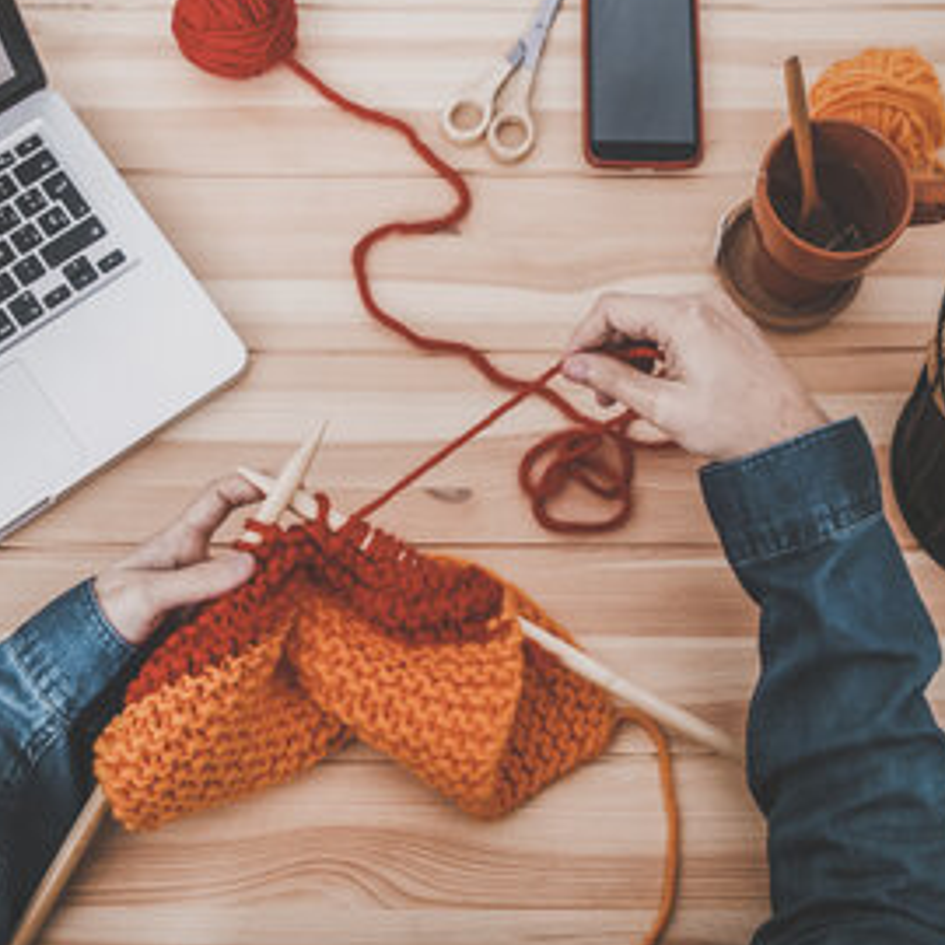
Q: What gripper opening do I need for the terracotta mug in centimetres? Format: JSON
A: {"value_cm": 7.9}
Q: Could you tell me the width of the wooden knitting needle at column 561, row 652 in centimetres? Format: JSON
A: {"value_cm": 1.0}
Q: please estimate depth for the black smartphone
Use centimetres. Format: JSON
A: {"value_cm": 87.9}
